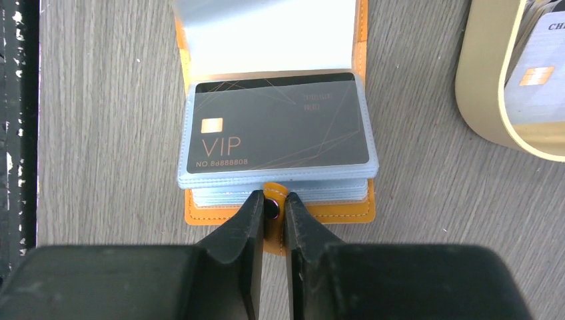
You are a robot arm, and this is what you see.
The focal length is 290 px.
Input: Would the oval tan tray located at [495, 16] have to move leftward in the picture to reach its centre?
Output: Yes
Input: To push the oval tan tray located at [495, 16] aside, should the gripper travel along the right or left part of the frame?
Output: Right
